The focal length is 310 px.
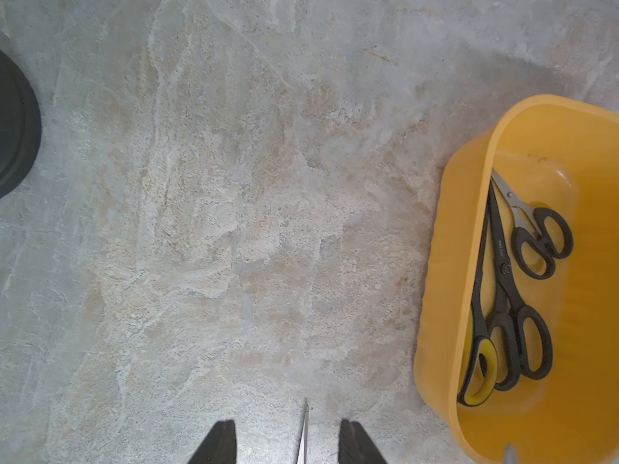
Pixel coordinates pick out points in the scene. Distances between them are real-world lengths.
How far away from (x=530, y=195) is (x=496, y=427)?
0.188m

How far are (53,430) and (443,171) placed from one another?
35.5 cm

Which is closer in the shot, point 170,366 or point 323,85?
point 170,366

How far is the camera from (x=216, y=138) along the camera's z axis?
0.762 ft

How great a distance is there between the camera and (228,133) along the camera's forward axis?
0.235 m

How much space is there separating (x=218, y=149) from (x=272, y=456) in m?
0.231

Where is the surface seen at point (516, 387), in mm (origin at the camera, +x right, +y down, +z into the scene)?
(185, 132, 279)

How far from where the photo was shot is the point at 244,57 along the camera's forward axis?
0.239 m

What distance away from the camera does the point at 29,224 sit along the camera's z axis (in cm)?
20.2

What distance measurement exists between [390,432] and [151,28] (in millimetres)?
352

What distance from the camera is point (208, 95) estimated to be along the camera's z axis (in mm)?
232

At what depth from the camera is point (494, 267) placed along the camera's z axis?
0.281 m

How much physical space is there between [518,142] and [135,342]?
0.342 m

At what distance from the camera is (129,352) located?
0.699 ft

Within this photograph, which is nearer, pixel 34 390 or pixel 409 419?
pixel 34 390

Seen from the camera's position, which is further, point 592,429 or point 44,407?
point 592,429

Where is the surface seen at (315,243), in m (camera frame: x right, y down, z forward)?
(0.003, 0.010, 0.248)

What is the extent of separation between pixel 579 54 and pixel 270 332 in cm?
36.1

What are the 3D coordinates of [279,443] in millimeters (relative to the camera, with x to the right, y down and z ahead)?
(-25, 161, 236)

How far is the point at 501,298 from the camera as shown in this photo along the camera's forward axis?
0.912 feet

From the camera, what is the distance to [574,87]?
30.3 centimetres
